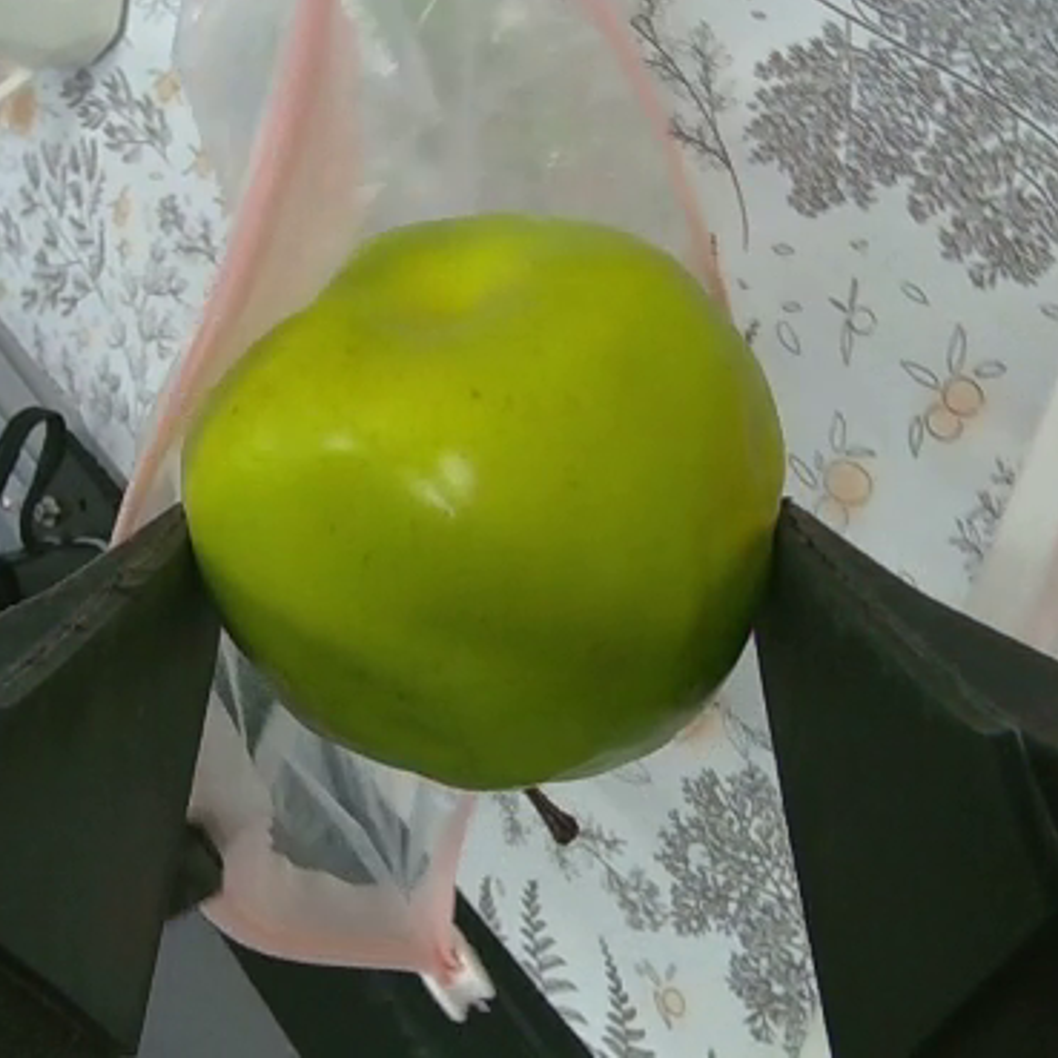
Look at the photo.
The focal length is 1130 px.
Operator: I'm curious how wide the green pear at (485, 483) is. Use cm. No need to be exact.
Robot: That'd be about 7 cm.
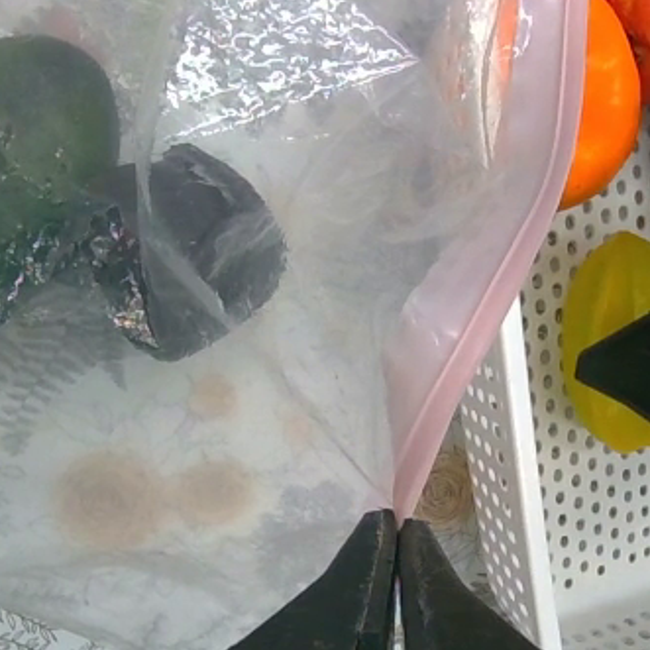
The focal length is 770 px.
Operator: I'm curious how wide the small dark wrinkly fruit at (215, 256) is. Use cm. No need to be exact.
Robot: That'd be about 7 cm.
